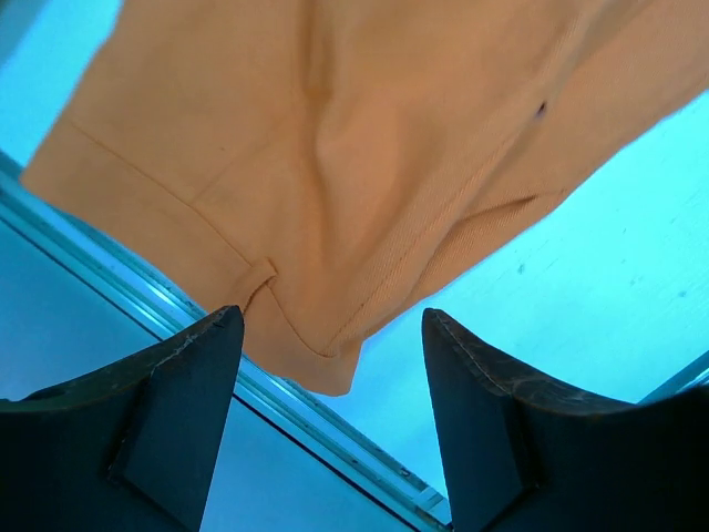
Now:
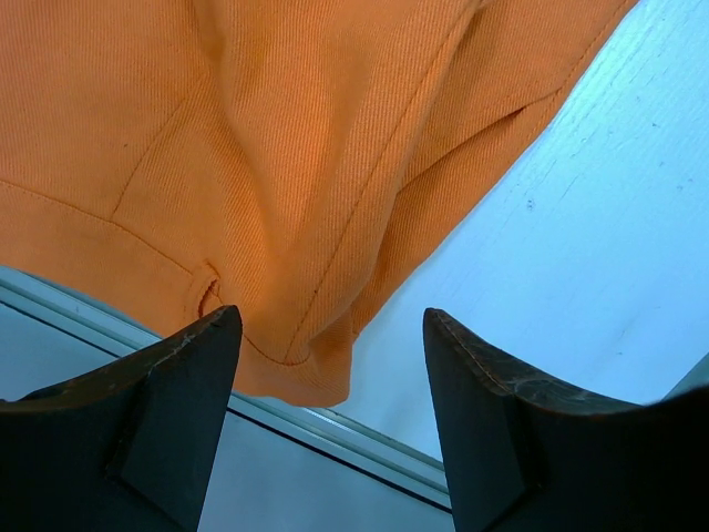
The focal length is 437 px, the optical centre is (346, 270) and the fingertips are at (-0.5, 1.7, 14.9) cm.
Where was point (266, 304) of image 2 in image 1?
[315, 305]
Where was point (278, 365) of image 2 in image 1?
[316, 355]
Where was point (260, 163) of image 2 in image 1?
[333, 192]
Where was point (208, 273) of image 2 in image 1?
[268, 268]
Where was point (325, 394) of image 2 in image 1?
[335, 385]
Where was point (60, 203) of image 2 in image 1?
[151, 180]
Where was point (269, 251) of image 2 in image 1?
[324, 263]
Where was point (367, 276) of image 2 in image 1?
[400, 302]
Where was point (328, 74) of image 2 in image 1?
[404, 139]
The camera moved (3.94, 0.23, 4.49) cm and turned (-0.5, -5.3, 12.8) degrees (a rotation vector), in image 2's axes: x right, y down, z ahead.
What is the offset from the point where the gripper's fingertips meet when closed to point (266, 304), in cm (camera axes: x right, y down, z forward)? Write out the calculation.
In image 1: (315, 305)
Lens distortion: small
With the camera's turn undone = (315, 305) rotated by (0.5, 5.3, -12.8) degrees = (363, 303)
Disparity in x = 363 - 266 = 97 px
Pixels from centre = 363 - 346 = 17 px
Depth = (focal length × move right - pixels from centre × move ahead) / disparity = (437 × 3.94 - 17 × 4.49) / 97 = (1721.78 - 76.33) / 97 = 1645.45 / 97 = 17.0 cm
Right of the camera = (x - centre x) × depth / focal length = (266 - 346) × 17.0 / 437 = -3.1 cm
Down from the camera = (y - centre y) × depth / focal length = (304 - 270) × 17.0 / 437 = 1.3 cm
Offset = (right, down, depth) - fingertips = (-3.1, 1.3, 17.0) - (-0.5, 1.7, 14.9) = (-2.6, -0.4, 2.1) cm
Would closing now pinch that exact spot? maybe
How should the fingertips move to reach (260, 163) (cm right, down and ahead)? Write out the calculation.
In image 1: (333, 192)
Lens distortion: small
With the camera's turn undone = (333, 192) rotated by (0.5, 5.3, -12.8) degrees = (356, 188)
Disparity in x = 356 - 260 = 96 px
Pixels from centre = 356 - 346 = 10 px
Depth = (focal length × move right - pixels from centre × move ahead) / disparity = (437 × 3.94 - 10 × 4.49) / 96 = (1721.78 - 44.9) / 96 = 1676.88 / 96 = 17.5 cm
Right of the camera = (x - centre x) × depth / focal length = (260 - 346) × 17.5 / 437 = -3.4 cm
Down from the camera = (y - centre y) × depth / focal length = (163 - 270) × 17.5 / 437 = -4.3 cm
Offset = (right, down, depth) - fingertips = (-3.4, -4.3, 17.5) - (-0.5, 1.7, 14.9) = (-2.9, -6.0, 2.6) cm
Would closing now pinch that exact spot? no
